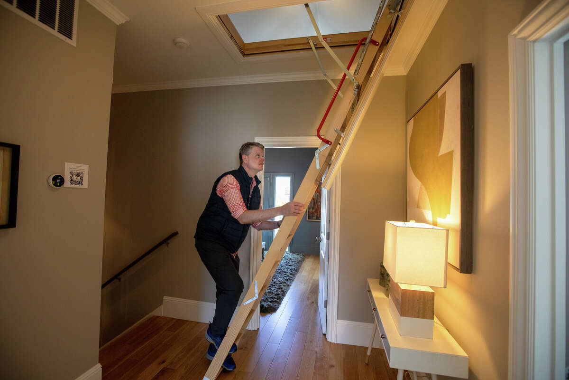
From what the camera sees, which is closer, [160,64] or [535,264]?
[535,264]

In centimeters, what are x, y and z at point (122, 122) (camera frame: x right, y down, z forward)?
(-204, -85, 304)

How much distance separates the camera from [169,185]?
287 centimetres

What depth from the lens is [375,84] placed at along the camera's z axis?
3.47ft

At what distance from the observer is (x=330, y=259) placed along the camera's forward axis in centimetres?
244

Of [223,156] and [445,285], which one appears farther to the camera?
[223,156]

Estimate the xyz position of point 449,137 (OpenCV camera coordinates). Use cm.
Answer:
(90, -29, 132)

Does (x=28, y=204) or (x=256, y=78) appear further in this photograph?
(x=256, y=78)

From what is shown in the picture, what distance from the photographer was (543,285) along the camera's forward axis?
2.56 ft

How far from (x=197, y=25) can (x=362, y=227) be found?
2.26 metres

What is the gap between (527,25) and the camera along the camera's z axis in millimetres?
800

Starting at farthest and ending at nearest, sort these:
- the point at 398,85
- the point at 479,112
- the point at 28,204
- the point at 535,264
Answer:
the point at 398,85 > the point at 28,204 > the point at 479,112 > the point at 535,264

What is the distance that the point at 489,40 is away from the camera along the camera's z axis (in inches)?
40.9

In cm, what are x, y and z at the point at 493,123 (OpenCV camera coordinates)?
(88, -28, 101)

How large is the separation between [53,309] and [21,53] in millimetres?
1491

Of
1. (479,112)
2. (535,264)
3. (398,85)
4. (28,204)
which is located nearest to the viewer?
(535,264)

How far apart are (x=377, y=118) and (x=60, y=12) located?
8.13 feet

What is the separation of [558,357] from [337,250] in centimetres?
168

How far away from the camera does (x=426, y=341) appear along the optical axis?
121 centimetres

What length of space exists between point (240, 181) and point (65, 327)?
147 cm

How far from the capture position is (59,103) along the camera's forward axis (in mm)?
1490

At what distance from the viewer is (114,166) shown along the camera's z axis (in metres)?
3.05

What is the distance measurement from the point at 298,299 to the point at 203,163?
2.27m
